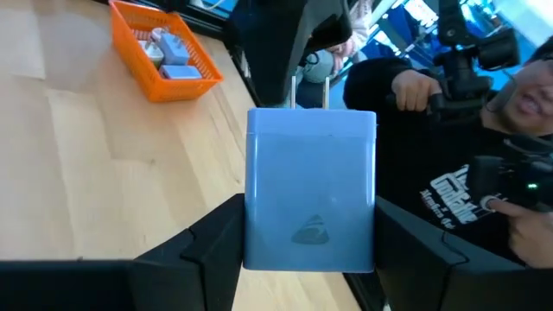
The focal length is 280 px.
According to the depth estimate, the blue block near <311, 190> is 9.4 centimeters from the camera.
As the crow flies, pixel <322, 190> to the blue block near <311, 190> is 0.4 centimeters.
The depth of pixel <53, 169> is 27.3 centimeters.
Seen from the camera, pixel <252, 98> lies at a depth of 57.7 centimeters.
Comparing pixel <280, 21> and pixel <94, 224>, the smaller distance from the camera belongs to pixel <280, 21>.
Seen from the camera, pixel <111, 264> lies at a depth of 3.5 centimeters.
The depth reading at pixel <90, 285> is 3.6 centimeters.
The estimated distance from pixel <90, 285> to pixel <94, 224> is 28.3 centimeters.
